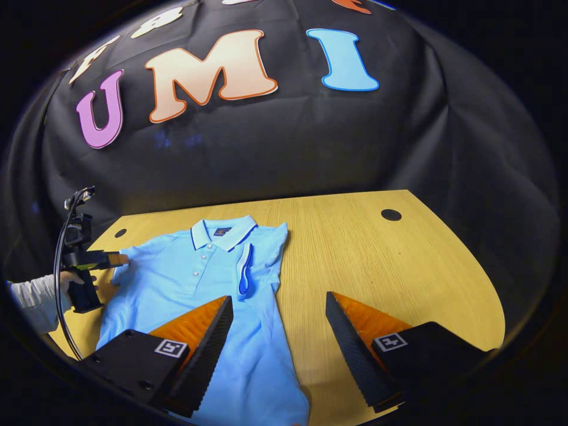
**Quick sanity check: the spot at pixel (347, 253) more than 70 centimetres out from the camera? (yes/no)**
No

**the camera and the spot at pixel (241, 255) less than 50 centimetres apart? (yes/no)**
Yes

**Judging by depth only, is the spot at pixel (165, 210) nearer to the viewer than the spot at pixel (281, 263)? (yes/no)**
No

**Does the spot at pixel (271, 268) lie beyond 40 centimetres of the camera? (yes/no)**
No

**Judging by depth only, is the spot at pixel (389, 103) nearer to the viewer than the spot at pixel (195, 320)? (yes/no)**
No

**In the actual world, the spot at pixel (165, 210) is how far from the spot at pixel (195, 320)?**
About 59.0 centimetres apart.

